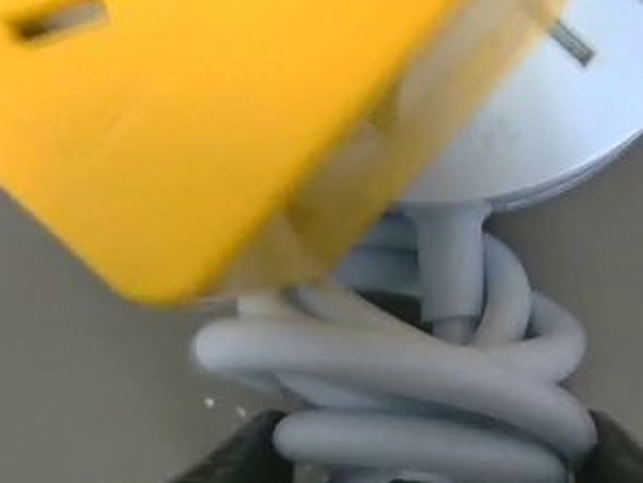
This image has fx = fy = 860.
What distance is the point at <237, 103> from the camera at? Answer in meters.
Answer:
That's 0.078 m.
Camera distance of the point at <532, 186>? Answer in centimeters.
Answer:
Close to 12.3 cm.
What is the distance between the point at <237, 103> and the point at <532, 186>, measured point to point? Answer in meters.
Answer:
Around 0.059 m, point to point.
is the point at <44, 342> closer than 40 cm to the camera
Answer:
yes
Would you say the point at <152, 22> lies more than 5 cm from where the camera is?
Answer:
yes
